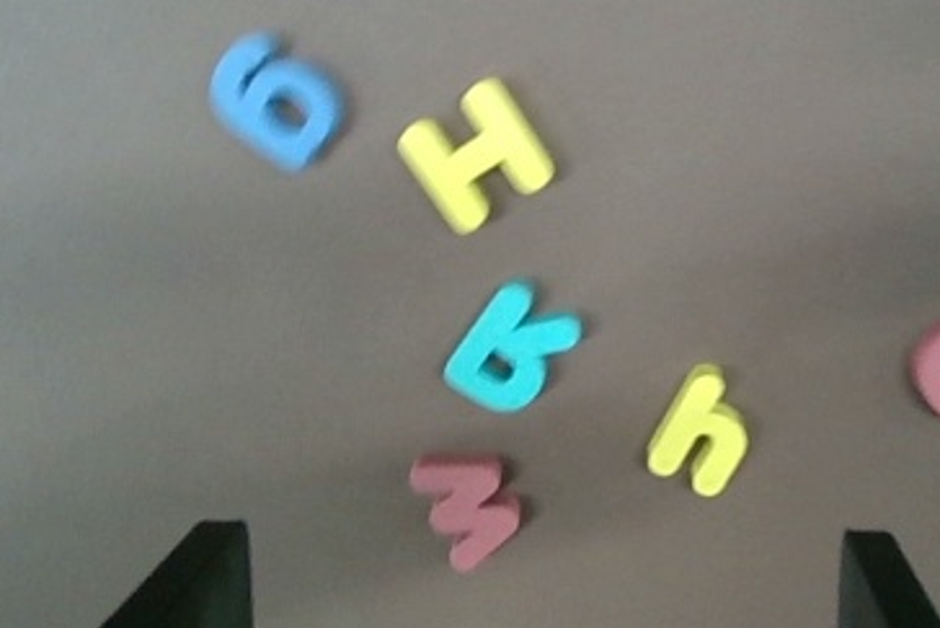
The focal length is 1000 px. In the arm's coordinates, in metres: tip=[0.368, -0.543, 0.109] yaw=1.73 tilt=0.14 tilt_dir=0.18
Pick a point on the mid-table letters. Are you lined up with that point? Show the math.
Mid-table letters: at (497, 347)
Spot straight below the gripper: (570, 335)
Error right in the picture ≈ -0.020 m
Error up in the picture ≈ -0.003 m
Picture right, in the arm's axes = (cos(yaw), sin(yaw)) = (cos(1.73), sin(1.73)) = (-0.159, 0.987)
Picture up, in the arm's axes = (-sin(yaw), cos(yaw)) = (-0.987, -0.159)
Move = error right × picture right + error up × picture up = -0.020 × (-0.159, 0.987) + (-0.003) × (-0.987, -0.159) = (0.006, -0.019) m
Goal = tip + move = (0.368, -0.543) + (0.006, -0.019) = (0.374, -0.562) m
Length of the move = √(0.006² + (-0.019)²) = 0.01992 m
Lined up (within 0.02 m)? 0.01992 < 0.02, so yes
